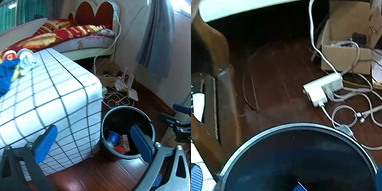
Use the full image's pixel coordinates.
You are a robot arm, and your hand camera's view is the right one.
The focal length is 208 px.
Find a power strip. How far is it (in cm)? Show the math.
Position in the image: (324, 87)
Edge pixels: (320, 78), (329, 100)
Span in pixels = sqrt((329 - 320)^2 + (100 - 78)^2) = 24 px
Physical span: about 8.1 cm
Distance from the camera = focal length * physical span / span in pixels = 208 * 8.1 / 24 = 70.2 cm
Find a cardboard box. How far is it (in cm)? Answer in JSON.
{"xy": [349, 34], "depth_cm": 89.6}
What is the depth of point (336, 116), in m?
0.649
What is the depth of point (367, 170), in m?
0.283
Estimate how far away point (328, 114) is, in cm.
65.7
